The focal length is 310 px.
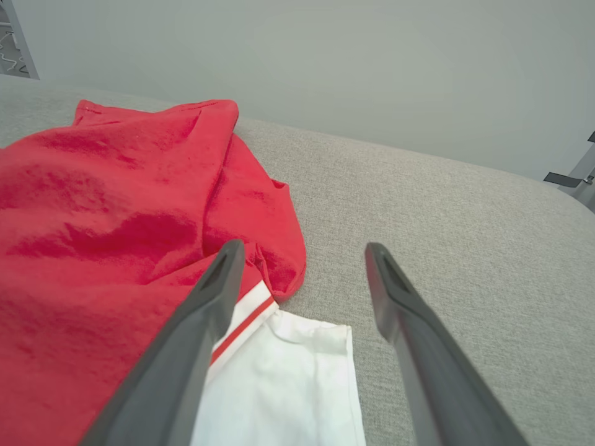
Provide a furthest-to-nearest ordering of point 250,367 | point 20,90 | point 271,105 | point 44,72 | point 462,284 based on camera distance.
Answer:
point 44,72 > point 271,105 > point 20,90 > point 462,284 > point 250,367

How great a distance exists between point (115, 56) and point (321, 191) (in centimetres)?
61.9

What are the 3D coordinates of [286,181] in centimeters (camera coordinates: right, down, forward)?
(-1.1, -4.0, 28.9)

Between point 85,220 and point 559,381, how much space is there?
31.2 cm

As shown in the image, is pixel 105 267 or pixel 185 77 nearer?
pixel 105 267

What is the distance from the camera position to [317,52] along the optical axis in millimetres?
536

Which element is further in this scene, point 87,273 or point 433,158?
point 433,158

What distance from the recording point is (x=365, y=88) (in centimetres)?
55.7

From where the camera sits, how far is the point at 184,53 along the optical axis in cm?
58.8

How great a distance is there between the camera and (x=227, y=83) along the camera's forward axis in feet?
1.997

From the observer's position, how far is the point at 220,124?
262 mm

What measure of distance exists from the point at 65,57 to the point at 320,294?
816mm

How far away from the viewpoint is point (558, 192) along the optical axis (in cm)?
39.9

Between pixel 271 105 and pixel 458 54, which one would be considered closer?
pixel 458 54

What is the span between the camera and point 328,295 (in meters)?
0.198

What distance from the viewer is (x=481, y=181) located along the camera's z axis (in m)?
0.368

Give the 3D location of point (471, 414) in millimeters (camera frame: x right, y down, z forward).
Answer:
(33, 36, 56)

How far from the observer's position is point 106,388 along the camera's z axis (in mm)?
136

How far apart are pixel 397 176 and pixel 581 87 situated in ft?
1.363

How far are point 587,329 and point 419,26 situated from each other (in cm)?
47.0

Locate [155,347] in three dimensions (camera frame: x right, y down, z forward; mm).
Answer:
(-31, 27, 66)

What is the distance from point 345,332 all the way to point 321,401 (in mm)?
37

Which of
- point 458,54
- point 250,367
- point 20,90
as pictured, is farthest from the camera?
point 458,54
